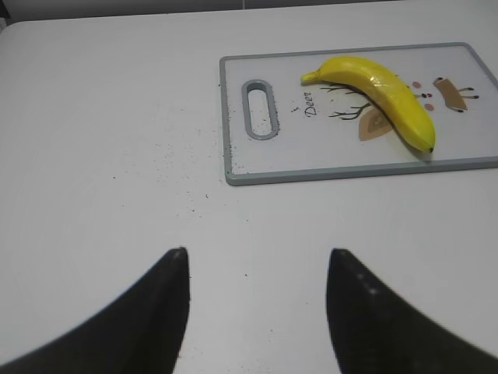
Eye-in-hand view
Calculate the end-effector-frame translation, excluding approach, that aligns the gripper with the banana seen at (367, 75). Answer in centimetres.
Answer: Right by 13.6 cm and up by 2.4 cm
Is the cutting board seen at (292, 132) positioned to the left or right of the gripper in this frame?
Answer: Right
Advance the TCP 20 cm along its approach direction: would it remain short of the banana seen at (367, 75)? Reply YES or NO.
Answer: YES
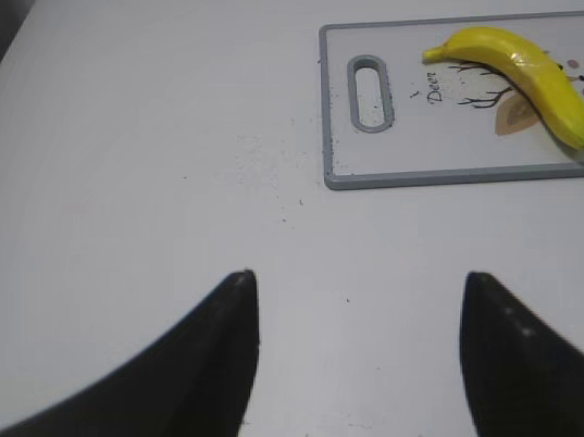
Calculate the end-effector-frame translation, excluding approach, that aligns the gripper with the banana seen at (498, 49). Answer in centimetres.
Answer: Right by 13.6 cm and up by 0.3 cm
Is the cutting board seen at (407, 121) positioned to the left or right of the gripper in this frame?
Answer: Right
Advance the TCP 58 cm along its approach direction: would it remain short of the banana seen at (498, 49)? Reply YES or NO.
Answer: NO
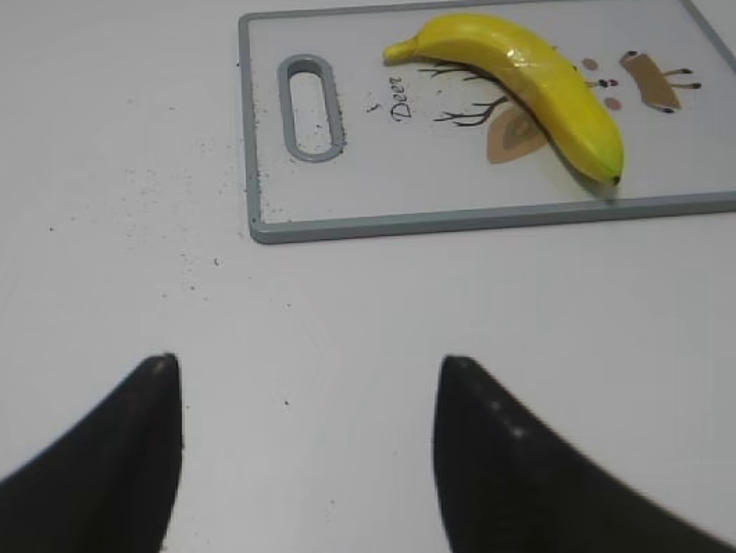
Calculate the end-effector-frame translation, excluding approach, that aligns the gripper with the banana seen at (496, 45). Answer in centimetres.
Answer: Right by 13.3 cm and up by 2.5 cm
Is the cutting board seen at (364, 147) positioned to the left or right of the gripper in this frame?
Answer: Right
Advance the TCP 60 cm along its approach direction: would it remain short of the cutting board seen at (364, 147)? Reply YES or NO.
Answer: NO
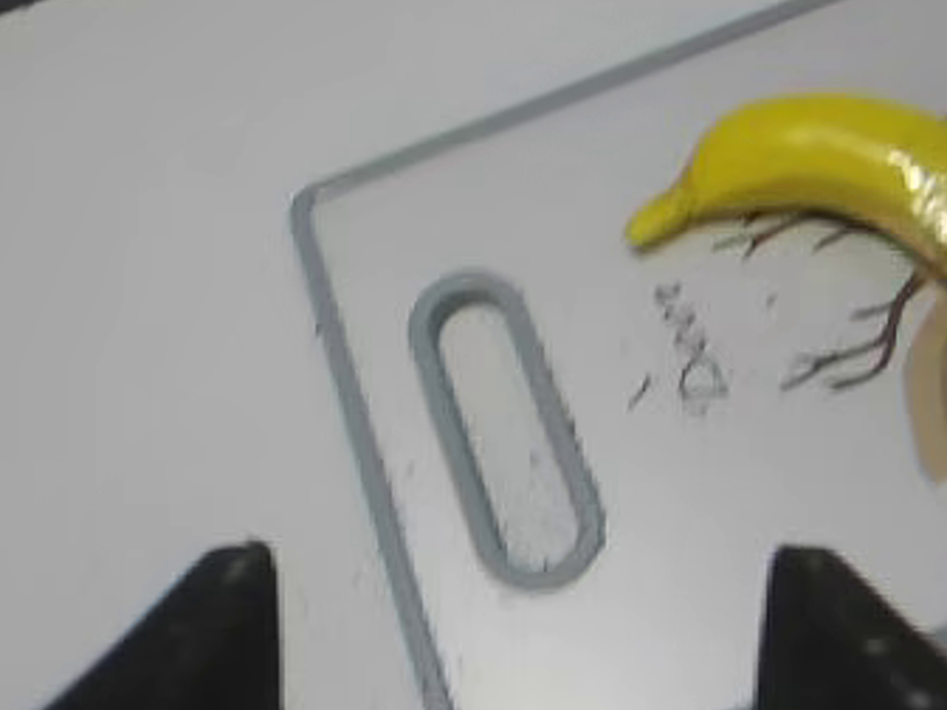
Is the banana seen at (889, 167) positioned to the left or right of the gripper in this frame?
Answer: Right
Advance the TCP 23 cm along its approach direction: would it remain short of the banana seen at (889, 167)? Reply YES or NO.
Answer: YES
